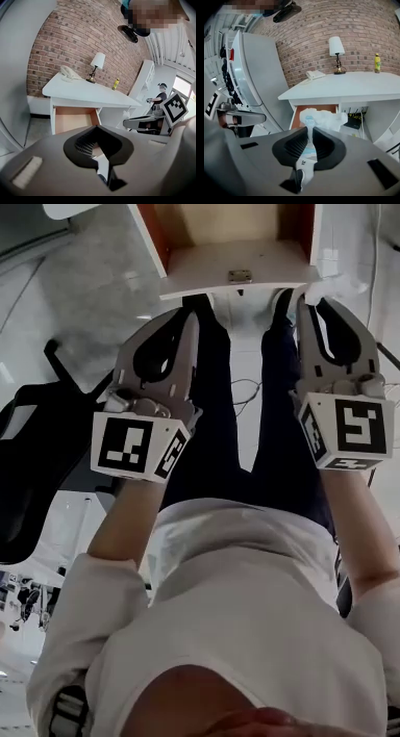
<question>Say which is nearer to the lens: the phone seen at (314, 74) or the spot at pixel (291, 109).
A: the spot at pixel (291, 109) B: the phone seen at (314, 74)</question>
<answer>B: the phone seen at (314, 74)</answer>
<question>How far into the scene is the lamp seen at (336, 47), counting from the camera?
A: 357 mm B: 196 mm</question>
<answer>A: 357 mm</answer>
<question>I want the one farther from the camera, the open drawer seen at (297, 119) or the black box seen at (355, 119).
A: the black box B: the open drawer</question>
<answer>A: the black box</answer>
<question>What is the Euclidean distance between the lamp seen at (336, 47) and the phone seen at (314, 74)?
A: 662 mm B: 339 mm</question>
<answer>B: 339 mm</answer>
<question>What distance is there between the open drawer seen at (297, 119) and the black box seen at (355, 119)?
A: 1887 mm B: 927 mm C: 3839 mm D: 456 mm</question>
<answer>B: 927 mm</answer>
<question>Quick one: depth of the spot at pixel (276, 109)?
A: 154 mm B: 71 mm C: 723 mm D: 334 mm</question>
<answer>C: 723 mm</answer>
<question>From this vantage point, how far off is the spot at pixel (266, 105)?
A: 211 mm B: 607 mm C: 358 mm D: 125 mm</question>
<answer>B: 607 mm</answer>
